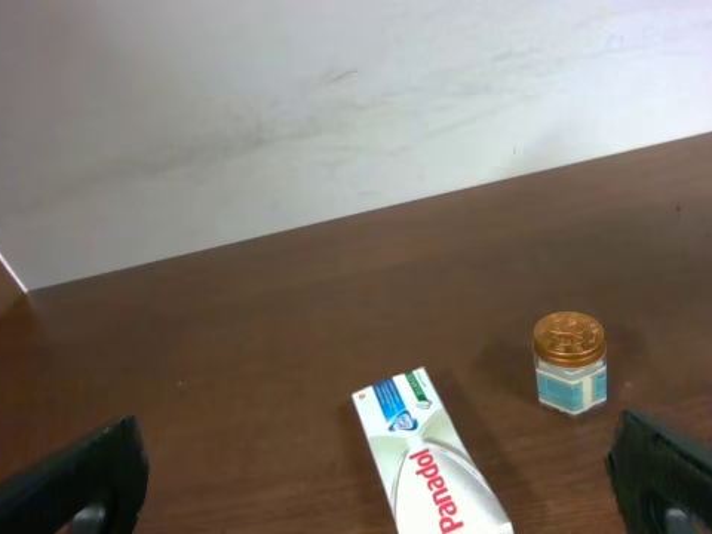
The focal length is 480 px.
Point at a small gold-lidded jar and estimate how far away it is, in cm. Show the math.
Location: (567, 333)
Edge pixels: (569, 312), (569, 413)
Apparent size = 413 − 312 = 101 px
Real size ≈ 5.9 cm
Depth = focal length × real size / apparent size = 480 × 5.9 / 101 = 28.0 cm
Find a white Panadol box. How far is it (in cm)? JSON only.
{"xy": [442, 499], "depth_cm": 23.4}
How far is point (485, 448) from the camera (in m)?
0.288
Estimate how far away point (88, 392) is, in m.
0.438
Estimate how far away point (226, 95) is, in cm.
56.9
